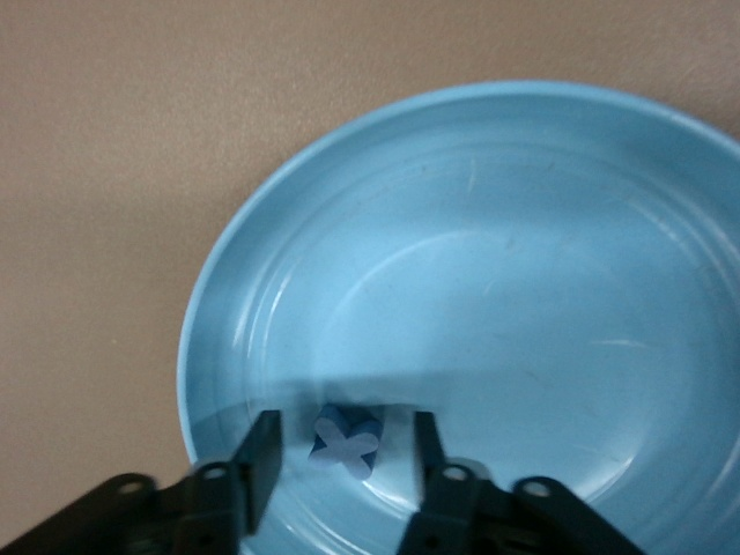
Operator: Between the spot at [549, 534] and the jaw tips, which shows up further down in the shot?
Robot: the spot at [549, 534]
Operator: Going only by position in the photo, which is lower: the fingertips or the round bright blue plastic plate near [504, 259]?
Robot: the fingertips
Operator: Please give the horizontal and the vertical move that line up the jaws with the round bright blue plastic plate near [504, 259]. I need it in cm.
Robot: right by 5.2 centimetres, then up by 7.1 centimetres
